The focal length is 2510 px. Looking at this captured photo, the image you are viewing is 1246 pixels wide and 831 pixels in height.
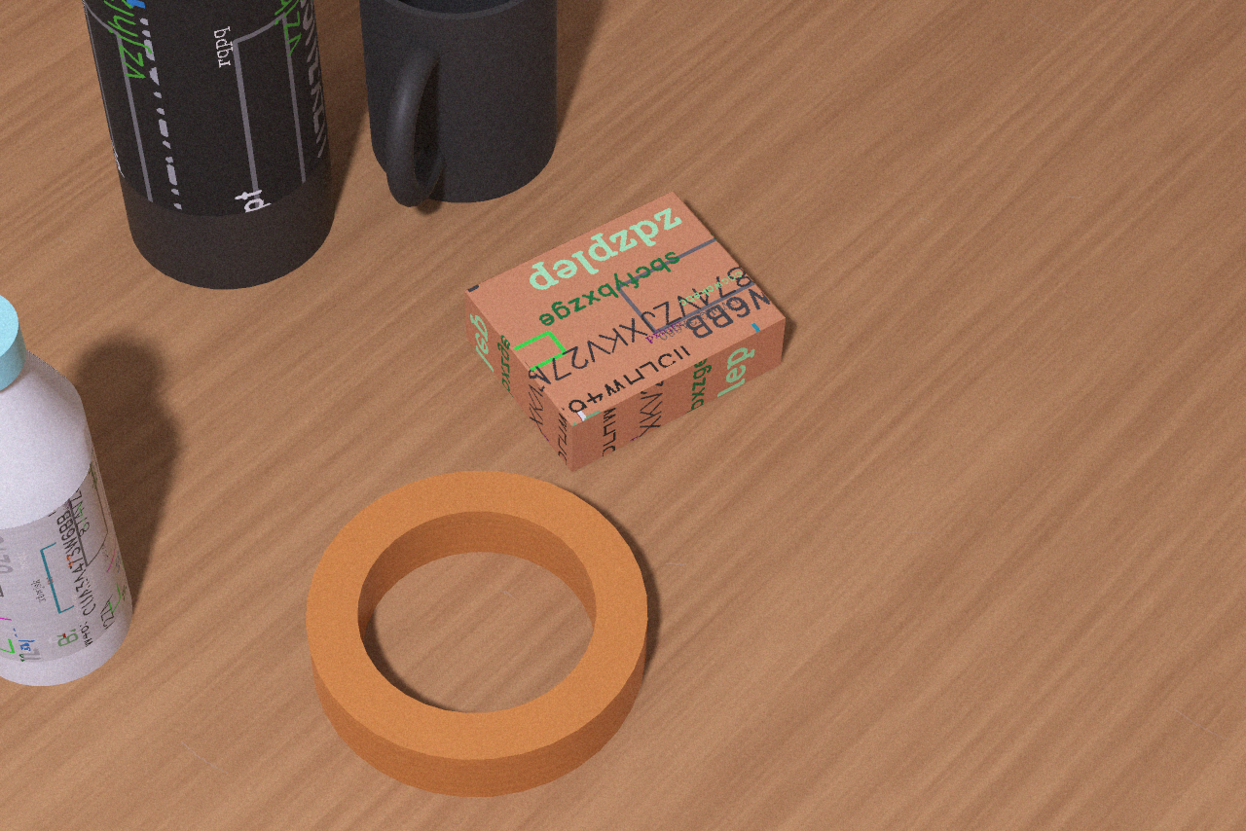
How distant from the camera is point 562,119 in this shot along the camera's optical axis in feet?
3.155

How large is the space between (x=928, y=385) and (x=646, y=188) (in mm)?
135

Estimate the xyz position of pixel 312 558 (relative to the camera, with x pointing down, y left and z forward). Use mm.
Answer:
(48, 104, 839)

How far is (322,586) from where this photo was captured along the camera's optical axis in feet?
2.637

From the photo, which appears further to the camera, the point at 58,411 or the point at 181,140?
the point at 181,140

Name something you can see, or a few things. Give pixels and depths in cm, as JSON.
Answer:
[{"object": "box", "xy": [623, 329], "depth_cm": 86.4}]

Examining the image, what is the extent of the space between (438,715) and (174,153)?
21.8cm

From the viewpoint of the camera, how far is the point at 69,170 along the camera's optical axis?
3.086ft

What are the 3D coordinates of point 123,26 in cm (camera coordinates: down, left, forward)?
(-12.5, 16.1, 81.0)

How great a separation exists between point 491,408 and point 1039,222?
0.220m

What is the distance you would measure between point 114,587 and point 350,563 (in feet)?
0.246

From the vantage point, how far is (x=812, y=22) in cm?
99.6

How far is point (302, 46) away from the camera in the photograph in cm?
84.2

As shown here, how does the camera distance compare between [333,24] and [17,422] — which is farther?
[333,24]

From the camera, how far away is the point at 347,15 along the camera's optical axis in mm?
993

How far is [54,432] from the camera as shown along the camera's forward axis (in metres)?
0.727

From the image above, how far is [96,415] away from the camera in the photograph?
2.862 ft

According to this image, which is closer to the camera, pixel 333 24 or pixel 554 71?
pixel 554 71
